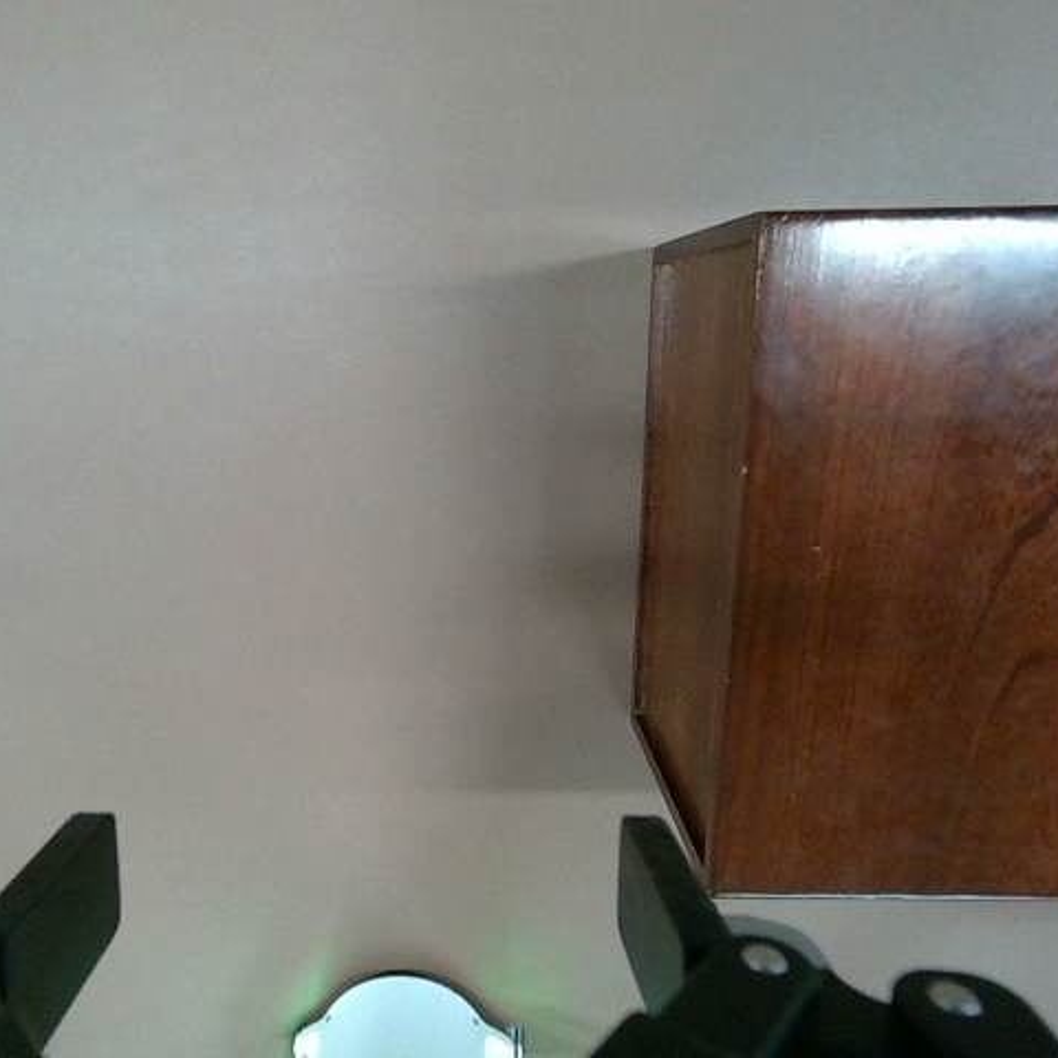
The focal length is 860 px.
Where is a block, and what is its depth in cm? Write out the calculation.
Location: (878, 638)
Endpoints: (877, 212), (877, 893)
Span in the image = 893 − 212 = 681 px
Actual span ≈ 34.2 cm
Depth = focal length × actual span ÷ span in the image = 860 × 34.2 ÷ 681 = 43.2 cm
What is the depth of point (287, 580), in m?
0.642
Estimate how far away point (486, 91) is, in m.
0.554
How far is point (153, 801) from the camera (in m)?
0.692
